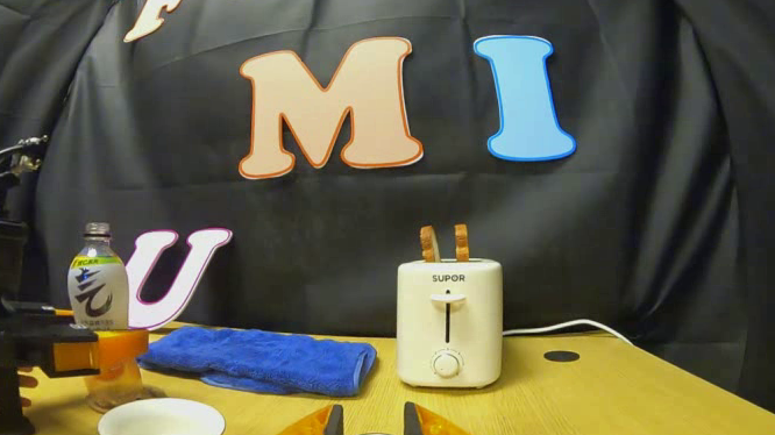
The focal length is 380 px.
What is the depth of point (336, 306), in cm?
75.6
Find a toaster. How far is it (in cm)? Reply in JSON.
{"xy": [450, 292], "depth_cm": 41.2}
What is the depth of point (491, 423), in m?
0.32
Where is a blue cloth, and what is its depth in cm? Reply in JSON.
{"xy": [243, 358], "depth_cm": 46.1}
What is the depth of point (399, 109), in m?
0.69
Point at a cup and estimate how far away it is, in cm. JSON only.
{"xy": [161, 432], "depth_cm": 20.4}
